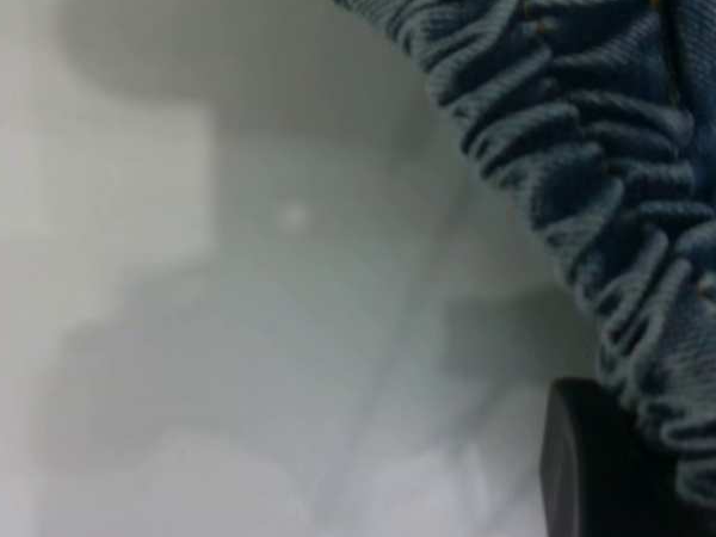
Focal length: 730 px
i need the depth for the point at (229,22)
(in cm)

It's about 16.3 centimeters away.

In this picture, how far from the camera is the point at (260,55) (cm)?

Close to 16.6 centimeters.

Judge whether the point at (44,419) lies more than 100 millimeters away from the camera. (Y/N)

Y.

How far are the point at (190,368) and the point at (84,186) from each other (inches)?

Around 1.9 inches, point to point.

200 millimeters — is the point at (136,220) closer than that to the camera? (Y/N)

Y.

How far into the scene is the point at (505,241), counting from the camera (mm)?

It's 186 millimeters away.

